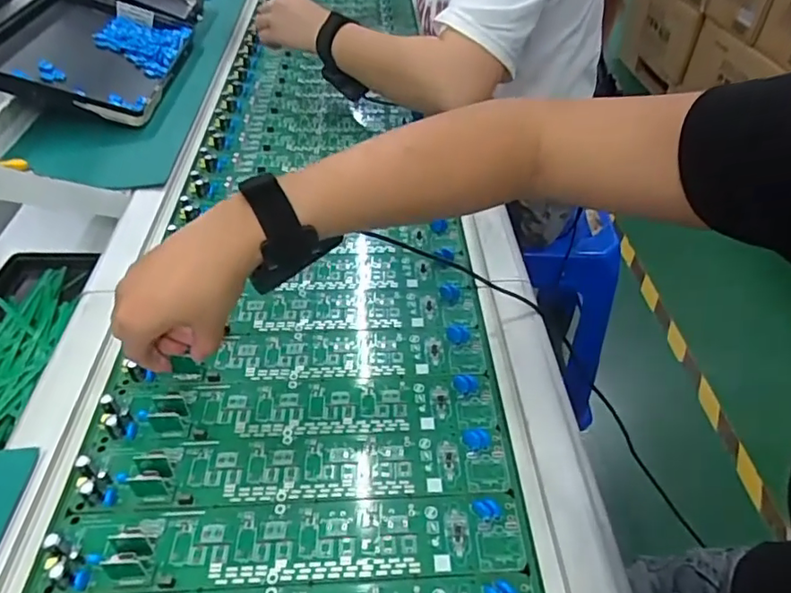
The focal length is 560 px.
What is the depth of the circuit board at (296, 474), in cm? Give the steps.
Endpoints: (75, 480), (508, 460)
Actual span ~ 28.7 cm
Span in the image = sqrt((508 - 75)**2 + (480 - 460)**2) = 433 px
Distance = focal length * actual span / span in the image = 560 * 28.7 / 433 = 37.1 cm
